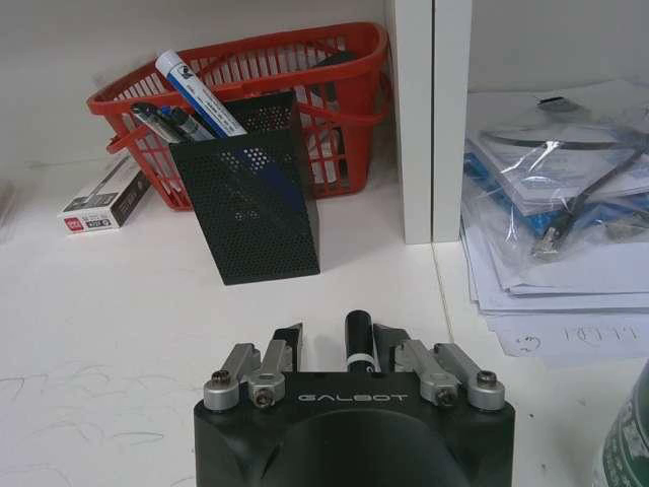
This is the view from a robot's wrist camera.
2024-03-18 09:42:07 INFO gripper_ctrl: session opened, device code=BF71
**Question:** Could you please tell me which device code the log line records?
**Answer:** The log line records the device code BF71.

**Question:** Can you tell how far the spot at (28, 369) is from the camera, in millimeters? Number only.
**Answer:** 256

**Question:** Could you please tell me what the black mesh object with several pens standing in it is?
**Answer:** A pen holder

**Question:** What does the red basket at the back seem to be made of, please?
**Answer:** Plastic

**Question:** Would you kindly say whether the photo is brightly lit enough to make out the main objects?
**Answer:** Yes, the lighting is bright enough to see the main objects clearly.

